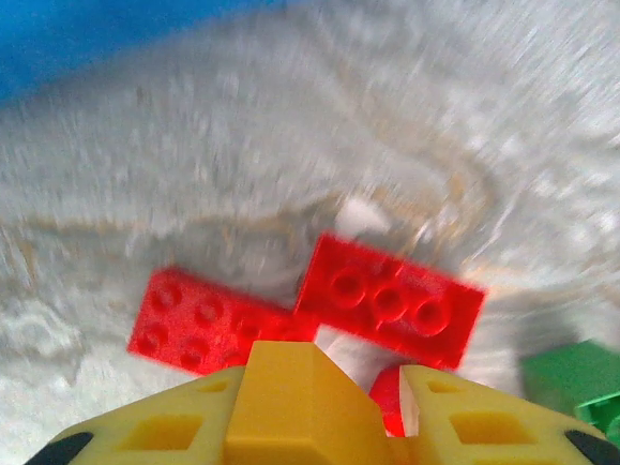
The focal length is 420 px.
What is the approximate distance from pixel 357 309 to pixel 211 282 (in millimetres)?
60

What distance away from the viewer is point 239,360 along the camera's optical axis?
0.507ft

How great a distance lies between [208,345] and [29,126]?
0.112m

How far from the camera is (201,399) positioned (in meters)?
0.075

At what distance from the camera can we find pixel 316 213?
17.0 centimetres

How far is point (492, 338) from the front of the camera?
0.568 ft

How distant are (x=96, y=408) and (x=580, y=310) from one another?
0.205 m

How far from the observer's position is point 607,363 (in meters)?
0.148

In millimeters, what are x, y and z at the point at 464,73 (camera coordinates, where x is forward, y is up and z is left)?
(168, 64, -62)

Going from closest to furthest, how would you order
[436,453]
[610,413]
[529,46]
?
[436,453] → [610,413] → [529,46]

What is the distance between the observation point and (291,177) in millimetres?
169

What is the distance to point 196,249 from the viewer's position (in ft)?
0.558

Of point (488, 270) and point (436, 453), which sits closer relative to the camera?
point (436, 453)

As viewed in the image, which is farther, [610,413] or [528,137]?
[528,137]

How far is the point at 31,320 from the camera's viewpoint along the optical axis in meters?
0.171

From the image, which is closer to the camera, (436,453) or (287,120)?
(436,453)

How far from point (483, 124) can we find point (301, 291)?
3.93 inches

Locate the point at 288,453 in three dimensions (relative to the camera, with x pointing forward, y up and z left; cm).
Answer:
(6.1, -3.2, 0.3)

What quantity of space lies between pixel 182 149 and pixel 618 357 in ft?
0.599

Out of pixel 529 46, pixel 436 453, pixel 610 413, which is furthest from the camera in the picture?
pixel 529 46

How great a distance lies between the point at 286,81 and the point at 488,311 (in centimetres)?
12.5

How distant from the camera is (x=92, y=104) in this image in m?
0.166

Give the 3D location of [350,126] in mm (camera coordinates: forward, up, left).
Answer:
(168, 42, -16)
